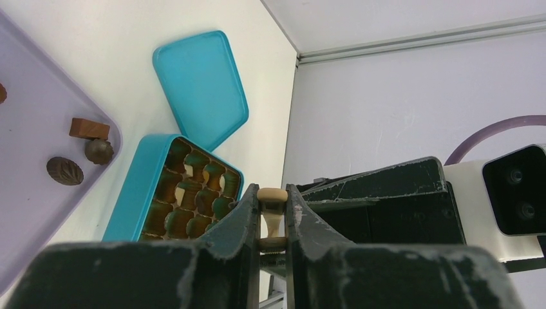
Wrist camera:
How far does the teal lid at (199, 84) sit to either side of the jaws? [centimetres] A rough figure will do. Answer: 13 cm left.
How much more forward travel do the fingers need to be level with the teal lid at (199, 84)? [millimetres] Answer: 320 mm.
